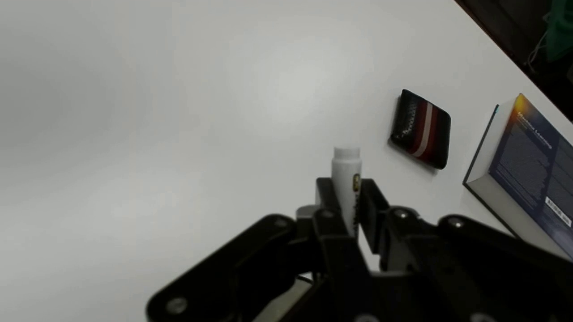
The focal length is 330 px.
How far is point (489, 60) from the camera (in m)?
0.693
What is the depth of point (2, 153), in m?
0.270
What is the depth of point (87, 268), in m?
0.264
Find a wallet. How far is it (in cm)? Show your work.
Location: (421, 130)
Edges: (395, 115), (448, 144)
Size in the image = sqrt((448 - 395)^2 + (144 - 115)^2) = 60 px
Real size ≈ 9.0 cm
Distance = focal length * real size / size in the image = 330 * 9.0 / 60 = 49.5 cm
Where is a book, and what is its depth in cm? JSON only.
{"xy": [528, 165], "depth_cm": 51.3}
